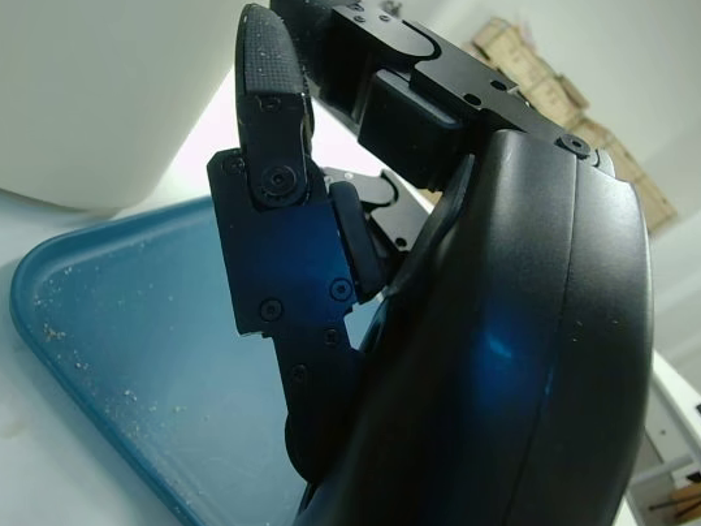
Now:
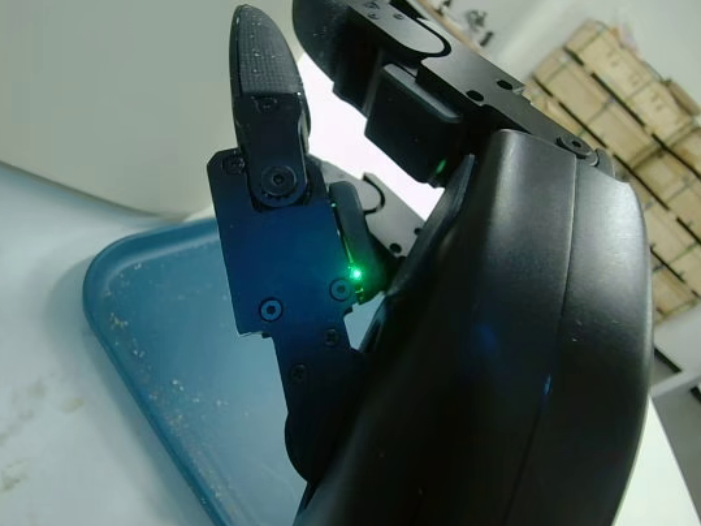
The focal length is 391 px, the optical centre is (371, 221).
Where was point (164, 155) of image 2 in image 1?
[93, 145]
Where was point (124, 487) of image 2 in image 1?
[86, 509]
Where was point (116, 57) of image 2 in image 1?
[39, 35]
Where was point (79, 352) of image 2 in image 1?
[13, 370]
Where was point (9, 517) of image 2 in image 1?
out of view
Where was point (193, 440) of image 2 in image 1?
[154, 450]
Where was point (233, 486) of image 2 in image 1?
[203, 490]
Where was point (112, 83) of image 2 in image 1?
[33, 64]
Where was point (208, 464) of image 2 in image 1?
[174, 472]
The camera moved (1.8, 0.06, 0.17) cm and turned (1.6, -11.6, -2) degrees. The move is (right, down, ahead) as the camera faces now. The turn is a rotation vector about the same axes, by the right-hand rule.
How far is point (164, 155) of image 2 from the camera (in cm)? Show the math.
In image 1: (93, 145)
Lens distortion: small
Without the rotation = (93, 145) rotated by (-1.6, 11.6, 2) degrees = (202, 157)
Disparity in x = 202 - 164 = 38 px
Pixels from centre = 202 - 371 = -169 px
Depth = (focal length * move right - pixels from centre * move ahead) / disparity = (391 * 1.8 - (-169) * 0.17) / 38 = (703.8 - (-28.73)) / 38 = 732.53 / 38 = 19.3 cm
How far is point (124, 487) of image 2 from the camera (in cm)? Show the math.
In image 1: (86, 509)
Lens distortion: too large to triangulate
Depth by eye ≈ 13.9 cm
